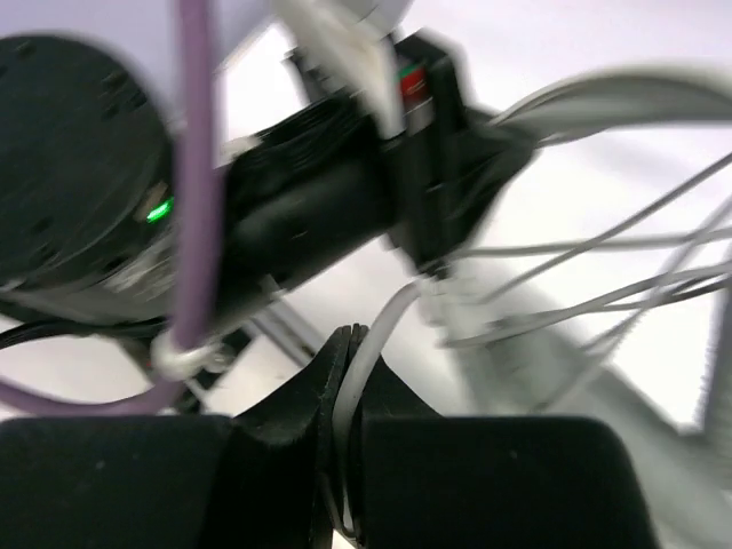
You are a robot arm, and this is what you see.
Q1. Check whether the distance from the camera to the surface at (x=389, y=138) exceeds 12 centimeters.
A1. yes

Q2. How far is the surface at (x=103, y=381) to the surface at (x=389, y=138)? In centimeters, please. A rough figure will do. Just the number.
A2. 48

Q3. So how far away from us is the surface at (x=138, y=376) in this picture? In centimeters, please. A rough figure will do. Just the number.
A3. 48

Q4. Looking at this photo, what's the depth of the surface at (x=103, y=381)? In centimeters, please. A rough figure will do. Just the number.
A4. 49

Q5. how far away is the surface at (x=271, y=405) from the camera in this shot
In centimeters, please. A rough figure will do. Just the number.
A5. 8

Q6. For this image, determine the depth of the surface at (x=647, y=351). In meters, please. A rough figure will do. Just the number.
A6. 0.35

